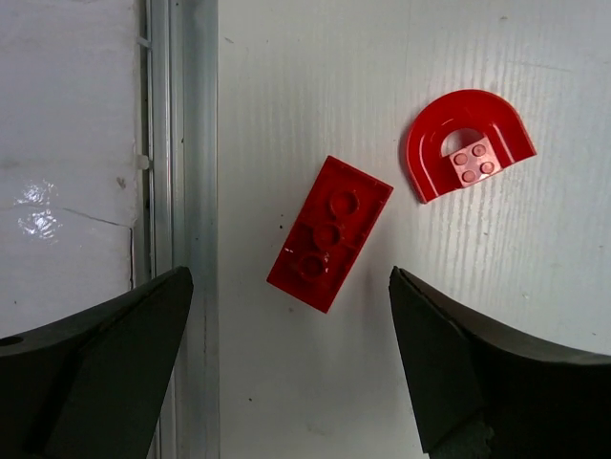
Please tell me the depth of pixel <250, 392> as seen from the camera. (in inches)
It's 8.0 inches away.

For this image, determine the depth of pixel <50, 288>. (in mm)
Approximately 212 millimeters.

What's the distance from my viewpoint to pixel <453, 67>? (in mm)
Approximately 168 millimeters.

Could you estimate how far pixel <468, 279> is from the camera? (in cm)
I'd say 17.8 centimeters.

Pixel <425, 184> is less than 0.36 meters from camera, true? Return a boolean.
true

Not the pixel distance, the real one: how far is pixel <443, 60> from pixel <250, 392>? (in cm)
Around 19.3 centimeters, point to point.

